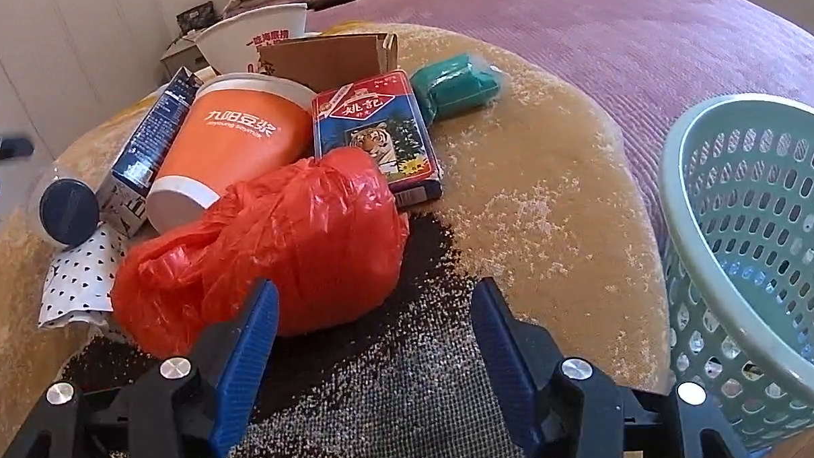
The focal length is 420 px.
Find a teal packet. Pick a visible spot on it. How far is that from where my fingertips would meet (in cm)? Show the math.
Where the fingertips would meet: pixel (382, 301), depth ≈ 12.9 cm
Teal packet: pixel (457, 87), depth ≈ 23.7 cm
Ahead = object depth - fingertip depth = 23.7 - 12.9 = 10.8 cm
Right of the fingertips ≈ 4.5 cm
Down from the fingertips ≈ -9.5 cm
Straight-line distance = √(ahead² + right² + down²) = √(10.8² + 4.5² + (-9.5)²) = 15.1 cm
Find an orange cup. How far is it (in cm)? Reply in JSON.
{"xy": [232, 155], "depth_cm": 20.7}
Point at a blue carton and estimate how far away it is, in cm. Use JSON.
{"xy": [155, 148], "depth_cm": 23.6}
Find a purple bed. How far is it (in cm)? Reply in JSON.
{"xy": [615, 20], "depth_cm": 78.1}
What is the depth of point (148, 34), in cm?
188.4
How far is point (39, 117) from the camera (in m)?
1.040
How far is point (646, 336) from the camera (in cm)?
12.4
